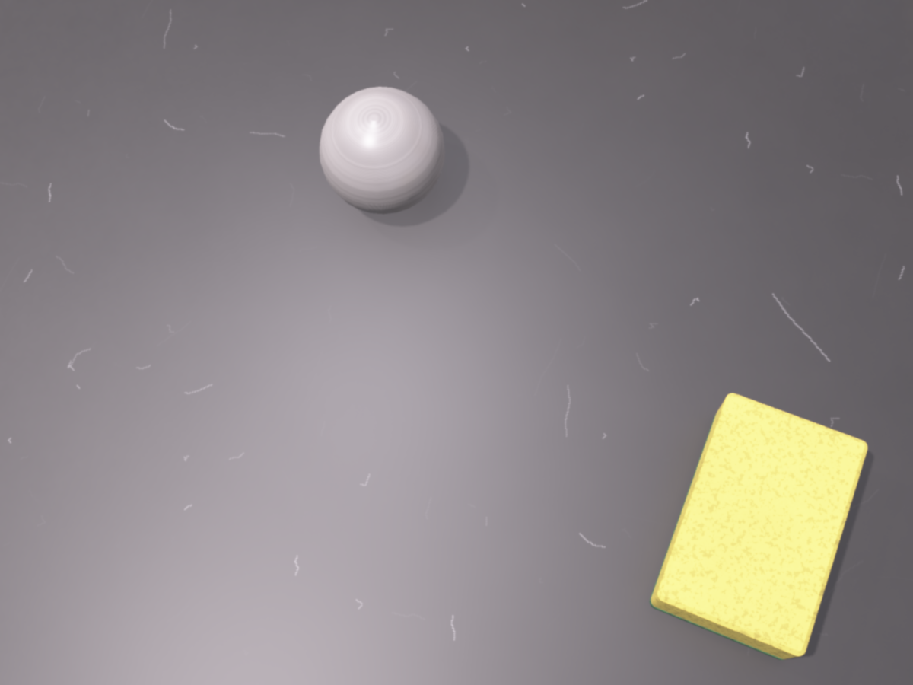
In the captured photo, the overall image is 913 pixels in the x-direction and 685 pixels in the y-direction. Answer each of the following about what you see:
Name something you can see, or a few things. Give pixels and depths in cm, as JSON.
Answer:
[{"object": "ball", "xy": [382, 150], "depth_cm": 53.9}]

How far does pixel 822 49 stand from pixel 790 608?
0.32 m

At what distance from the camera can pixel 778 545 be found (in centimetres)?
48.7

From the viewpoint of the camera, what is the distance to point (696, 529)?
492mm

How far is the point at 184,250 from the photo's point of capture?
0.60 m

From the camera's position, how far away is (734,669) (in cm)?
50.7

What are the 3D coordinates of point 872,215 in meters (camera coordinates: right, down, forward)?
(0.224, -0.068, 0.578)

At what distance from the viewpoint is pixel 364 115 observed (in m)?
0.54

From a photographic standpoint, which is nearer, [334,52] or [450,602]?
[450,602]

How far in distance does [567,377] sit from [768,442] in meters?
0.11

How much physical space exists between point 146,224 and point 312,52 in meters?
0.14

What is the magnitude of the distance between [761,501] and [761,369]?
0.09 m

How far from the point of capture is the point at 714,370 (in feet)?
1.82

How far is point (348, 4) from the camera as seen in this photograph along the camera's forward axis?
2.116 ft

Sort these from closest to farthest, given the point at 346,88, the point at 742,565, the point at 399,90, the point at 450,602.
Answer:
the point at 742,565
the point at 450,602
the point at 399,90
the point at 346,88

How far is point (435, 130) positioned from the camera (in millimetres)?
558

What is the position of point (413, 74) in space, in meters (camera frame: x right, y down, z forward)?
(-0.025, -0.157, 0.626)

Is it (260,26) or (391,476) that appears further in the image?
(260,26)
